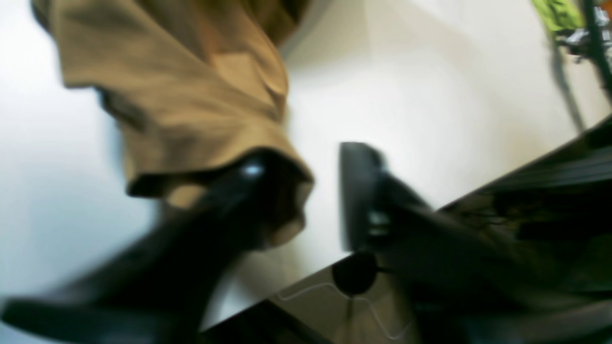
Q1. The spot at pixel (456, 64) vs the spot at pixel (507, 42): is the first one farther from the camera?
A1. no

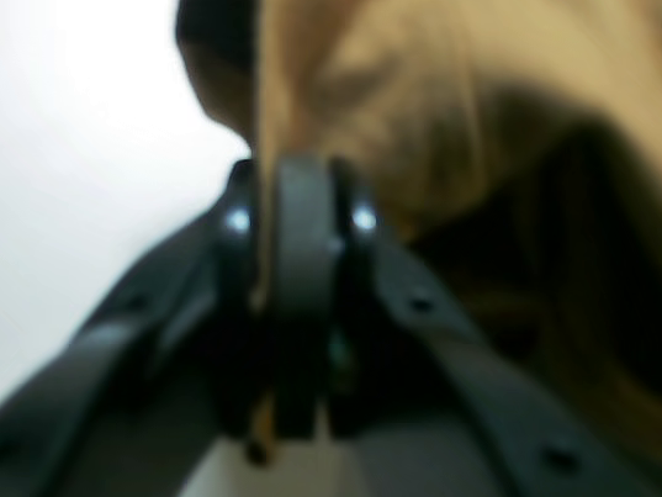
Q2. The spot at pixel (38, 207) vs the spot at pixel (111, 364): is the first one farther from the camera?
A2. yes

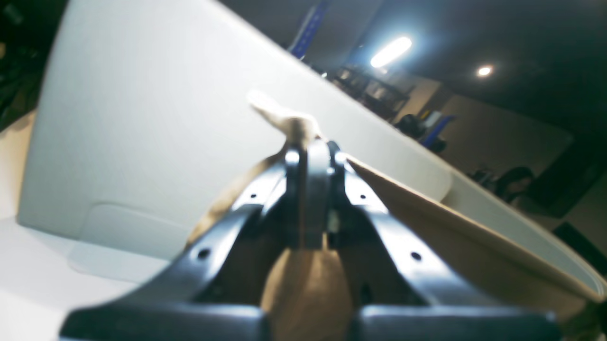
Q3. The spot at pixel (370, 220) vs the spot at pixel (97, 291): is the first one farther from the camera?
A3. no

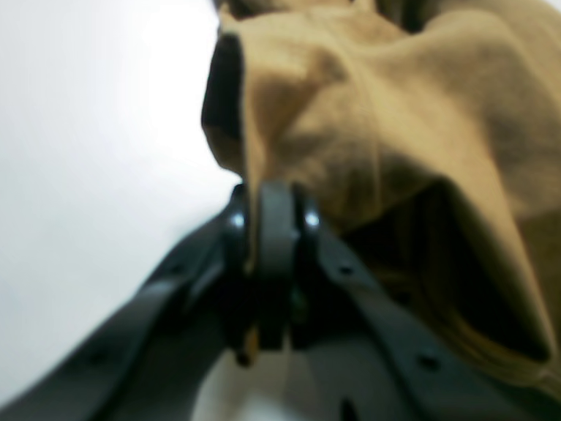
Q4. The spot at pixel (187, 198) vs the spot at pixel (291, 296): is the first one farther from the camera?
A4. yes

